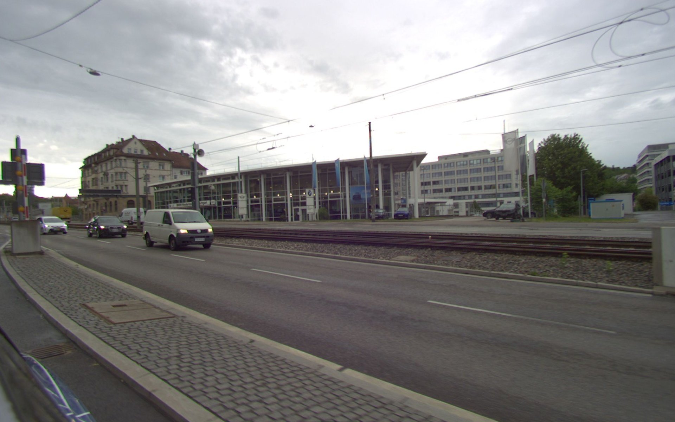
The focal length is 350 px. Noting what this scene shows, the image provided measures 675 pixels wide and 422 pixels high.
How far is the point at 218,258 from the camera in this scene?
1433 cm

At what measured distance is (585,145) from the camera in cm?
5015

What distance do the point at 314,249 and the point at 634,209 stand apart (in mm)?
60163

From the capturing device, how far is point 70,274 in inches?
380

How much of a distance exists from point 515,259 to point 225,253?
38.4 feet

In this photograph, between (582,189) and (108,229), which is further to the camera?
(582,189)

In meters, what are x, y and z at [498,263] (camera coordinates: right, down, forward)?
(5.03, 1.59, 10.60)

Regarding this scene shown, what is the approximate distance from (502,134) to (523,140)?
343cm

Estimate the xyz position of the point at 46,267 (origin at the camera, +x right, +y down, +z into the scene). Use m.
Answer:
(-8.92, 1.75, 10.97)

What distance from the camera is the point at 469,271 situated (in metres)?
10.3

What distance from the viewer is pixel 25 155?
1675 centimetres

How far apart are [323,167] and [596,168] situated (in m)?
38.4

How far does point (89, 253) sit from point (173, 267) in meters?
8.08

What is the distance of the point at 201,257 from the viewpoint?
14.9 m

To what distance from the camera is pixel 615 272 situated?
878cm

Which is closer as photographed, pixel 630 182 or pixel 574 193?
pixel 574 193

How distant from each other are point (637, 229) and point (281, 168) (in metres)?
45.1

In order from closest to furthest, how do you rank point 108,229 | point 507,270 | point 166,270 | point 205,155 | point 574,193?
point 507,270 → point 166,270 → point 205,155 → point 108,229 → point 574,193

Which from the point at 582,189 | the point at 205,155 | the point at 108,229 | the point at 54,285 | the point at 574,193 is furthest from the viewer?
the point at 582,189

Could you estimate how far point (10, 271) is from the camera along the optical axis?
992cm

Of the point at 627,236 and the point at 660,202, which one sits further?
the point at 660,202

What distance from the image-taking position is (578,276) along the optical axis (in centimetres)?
872

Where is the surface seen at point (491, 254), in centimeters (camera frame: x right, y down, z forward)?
(539, 148, 1186)
